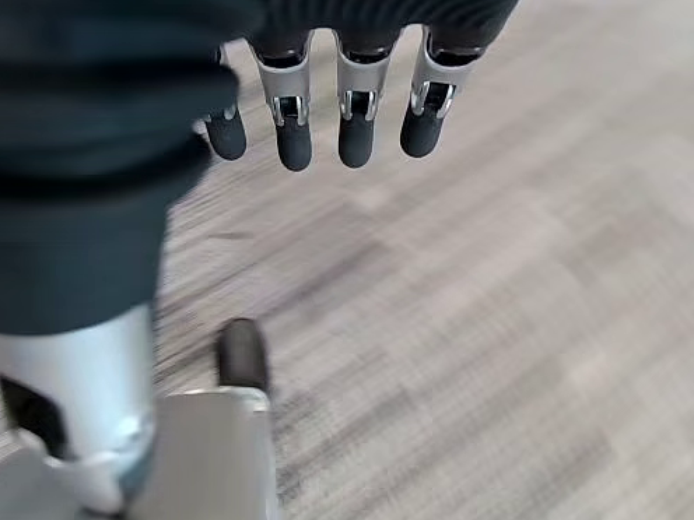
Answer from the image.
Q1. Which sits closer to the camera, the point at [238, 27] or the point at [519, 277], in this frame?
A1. The point at [238, 27], I think.

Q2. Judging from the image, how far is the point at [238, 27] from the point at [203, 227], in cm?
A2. Somewhere around 53.8cm.

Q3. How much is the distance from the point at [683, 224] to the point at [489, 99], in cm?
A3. Straight line: 37.3cm.

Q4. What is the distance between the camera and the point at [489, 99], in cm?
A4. The point at [489, 99] sits about 71.8cm away.

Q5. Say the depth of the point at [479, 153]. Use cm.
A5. 69.5cm from the camera.

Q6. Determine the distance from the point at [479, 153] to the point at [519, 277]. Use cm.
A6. 19.9cm or so.

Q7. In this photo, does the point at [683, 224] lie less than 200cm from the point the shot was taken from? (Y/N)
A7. Y

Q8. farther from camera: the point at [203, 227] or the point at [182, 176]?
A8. That would be the point at [203, 227].

